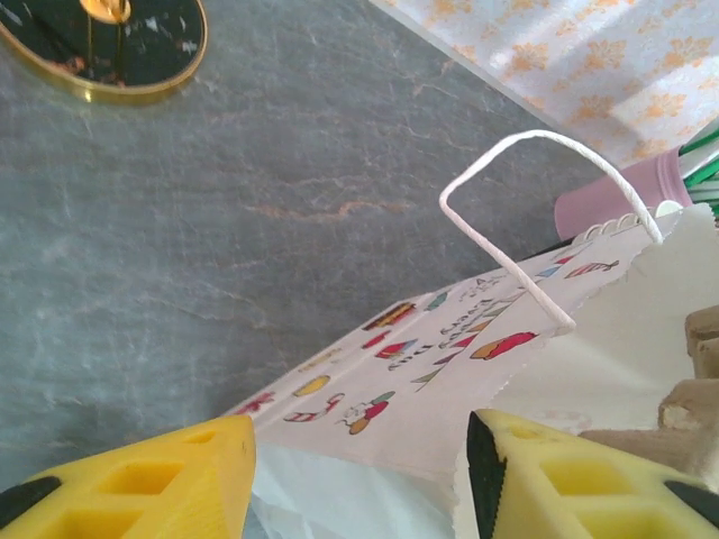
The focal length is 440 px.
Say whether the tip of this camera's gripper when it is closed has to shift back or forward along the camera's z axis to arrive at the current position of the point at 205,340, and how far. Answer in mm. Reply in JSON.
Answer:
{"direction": "forward", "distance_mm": 248}

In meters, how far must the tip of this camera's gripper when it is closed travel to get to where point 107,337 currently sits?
0.278

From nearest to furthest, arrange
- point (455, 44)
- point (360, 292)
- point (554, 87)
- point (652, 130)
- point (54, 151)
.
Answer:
point (54, 151) → point (360, 292) → point (455, 44) → point (554, 87) → point (652, 130)

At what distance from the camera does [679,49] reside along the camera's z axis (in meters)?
0.559

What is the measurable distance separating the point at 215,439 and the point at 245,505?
0.021 metres

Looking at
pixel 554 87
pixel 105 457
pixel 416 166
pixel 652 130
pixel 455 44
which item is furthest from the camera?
pixel 652 130

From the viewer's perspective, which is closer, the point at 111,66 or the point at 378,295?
the point at 111,66

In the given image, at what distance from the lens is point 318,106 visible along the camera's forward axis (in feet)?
1.471

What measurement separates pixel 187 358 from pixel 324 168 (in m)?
0.218

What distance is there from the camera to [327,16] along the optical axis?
1.587 feet

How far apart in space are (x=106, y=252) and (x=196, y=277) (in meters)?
0.066

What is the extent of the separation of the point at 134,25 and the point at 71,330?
24.4 cm

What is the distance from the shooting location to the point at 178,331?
1.094ft

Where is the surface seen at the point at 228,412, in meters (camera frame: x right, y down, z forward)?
(-0.096, 0.108, 0.336)

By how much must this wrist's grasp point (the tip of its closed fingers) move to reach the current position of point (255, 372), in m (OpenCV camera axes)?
(-0.081, 0.047, 0.262)

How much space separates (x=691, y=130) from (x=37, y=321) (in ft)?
2.822

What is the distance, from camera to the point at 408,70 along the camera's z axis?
1.737 ft

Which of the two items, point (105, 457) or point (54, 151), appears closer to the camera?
point (105, 457)

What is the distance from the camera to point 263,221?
0.390m

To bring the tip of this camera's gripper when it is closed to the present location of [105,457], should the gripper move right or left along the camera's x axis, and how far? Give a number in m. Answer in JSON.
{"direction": "left", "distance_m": 0.042}

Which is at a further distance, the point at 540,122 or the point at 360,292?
the point at 540,122

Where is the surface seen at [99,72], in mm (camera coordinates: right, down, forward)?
(-191, -149, 329)

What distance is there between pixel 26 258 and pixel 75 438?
12.5cm

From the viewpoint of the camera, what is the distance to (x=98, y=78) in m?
0.327

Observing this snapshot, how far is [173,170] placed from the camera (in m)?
0.360

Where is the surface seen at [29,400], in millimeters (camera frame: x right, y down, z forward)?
(-207, 83, 280)

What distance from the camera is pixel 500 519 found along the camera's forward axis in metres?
0.072
